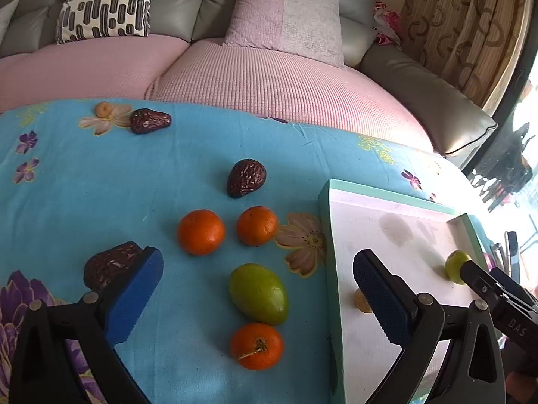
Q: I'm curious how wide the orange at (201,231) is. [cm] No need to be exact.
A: Roughly 4 cm
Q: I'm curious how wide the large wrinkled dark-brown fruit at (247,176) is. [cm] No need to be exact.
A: Roughly 4 cm
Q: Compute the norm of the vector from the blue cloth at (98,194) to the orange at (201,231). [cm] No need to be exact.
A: Roughly 12 cm
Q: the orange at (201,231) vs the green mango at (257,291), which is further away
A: The orange
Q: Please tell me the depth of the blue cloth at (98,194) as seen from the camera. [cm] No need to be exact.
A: Roughly 19 cm
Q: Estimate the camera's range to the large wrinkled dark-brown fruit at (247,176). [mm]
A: Roughly 224 mm
